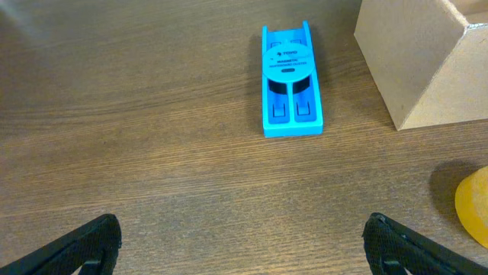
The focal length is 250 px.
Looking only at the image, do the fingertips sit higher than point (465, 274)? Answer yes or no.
Yes
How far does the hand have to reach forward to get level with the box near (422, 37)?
Around 10.7 cm
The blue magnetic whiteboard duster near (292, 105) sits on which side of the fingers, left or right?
Right
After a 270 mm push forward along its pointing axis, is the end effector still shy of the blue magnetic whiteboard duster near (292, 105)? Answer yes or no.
No
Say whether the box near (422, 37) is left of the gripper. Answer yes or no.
No
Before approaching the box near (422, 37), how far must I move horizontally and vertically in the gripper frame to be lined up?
12.1 cm to the right, 6.0 cm up
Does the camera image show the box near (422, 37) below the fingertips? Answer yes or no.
No
